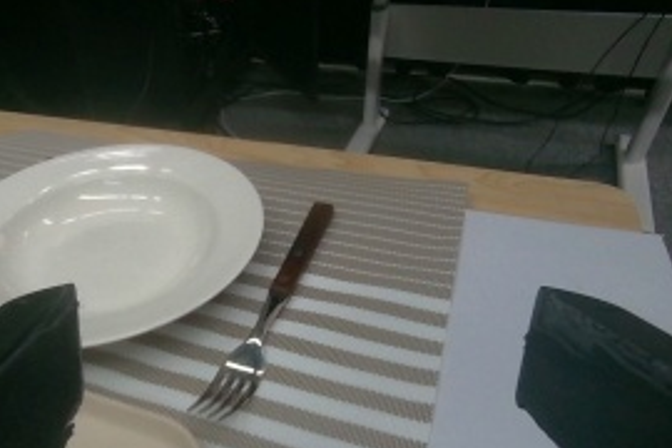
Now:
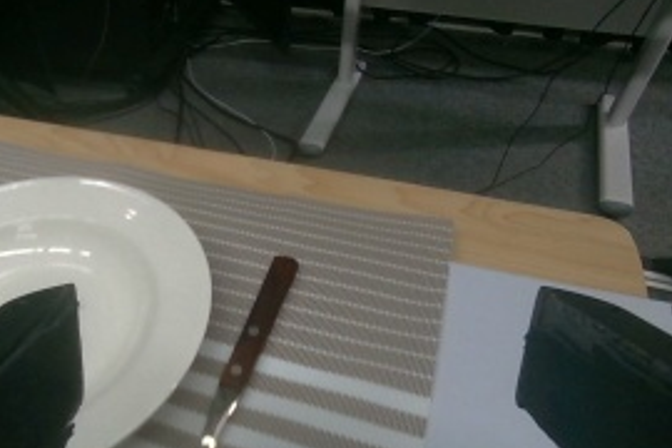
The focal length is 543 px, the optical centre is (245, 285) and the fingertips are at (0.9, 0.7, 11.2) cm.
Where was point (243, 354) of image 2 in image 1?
[289, 269]
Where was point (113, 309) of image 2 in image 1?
[179, 238]
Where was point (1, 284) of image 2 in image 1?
[91, 220]
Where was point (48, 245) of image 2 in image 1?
[128, 192]
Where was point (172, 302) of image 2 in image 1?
[230, 230]
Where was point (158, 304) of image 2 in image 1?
[218, 231]
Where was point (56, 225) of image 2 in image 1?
[133, 178]
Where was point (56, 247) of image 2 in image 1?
[134, 194]
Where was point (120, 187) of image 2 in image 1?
[185, 150]
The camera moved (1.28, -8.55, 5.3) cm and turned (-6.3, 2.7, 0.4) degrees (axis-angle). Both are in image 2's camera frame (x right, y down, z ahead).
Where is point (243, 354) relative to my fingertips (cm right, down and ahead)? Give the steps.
In image 1: (289, 269)
Lens distortion: small
Corrected for the turn = (289, 269) rotated by (6.3, -2.7, -0.4) degrees = (263, 209)
Shift in y = 209 − 354 = -145 px
Pixels from centre = 209 − 285 = -76 px
Depth = (focal length × move down − pixels from centre × move ahead) ÷ shift = (543 × (-8.55) − (-76) × 5.3) ÷ (-145) = (-4642.65 − (-402.8)) ÷ (-145) = -4239.85 ÷ (-145) = 29.2 cm
Right of the camera = (x − centre x) × depth ÷ focal length = (243 − 245) × 29.2 ÷ 543 = -0.1 cm
Down from the camera = (y − centre y) × depth ÷ focal length = (354 − 285) × 29.2 ÷ 543 = 3.7 cm
Offset = (right, down, depth) − fingertips = (-0.1, 3.7, 29.2) − (0.9, 0.7, 11.2) = (-1.0, 3.0, 18.0) cm
If I closed now, would that point be between the fingertips? no
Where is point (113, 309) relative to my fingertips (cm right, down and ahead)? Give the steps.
In image 1: (179, 238)
Lens distortion: small
Corrected for the turn = (179, 238) rotated by (6.3, -2.7, -0.4) degrees = (151, 177)
Shift in y = 177 − 309 = -132 px
Pixels from centre = 177 − 285 = -108 px
Depth = (focal length × move down − pixels from centre × move ahead) ÷ shift = (543 × (-8.55) − (-108) × 5.3) ÷ (-132) = (-4642.65 − (-572.4)) ÷ (-132) = -4070.25 ÷ (-132) = 30.8 cm
Right of the camera = (x − centre x) × depth ÷ focal length = (113 − 245) × 30.8 ÷ 543 = -7.5 cm
Down from the camera = (y − centre y) × depth ÷ focal length = (309 − 285) × 30.8 ÷ 543 = 1.4 cm
Offset = (right, down, depth) − fingertips = (-7.5, 1.4, 30.8) − (0.9, 0.7, 11.2) = (-8.4, 0.7, 19.6) cm
If I closed now, would that point be between the fingertips? no
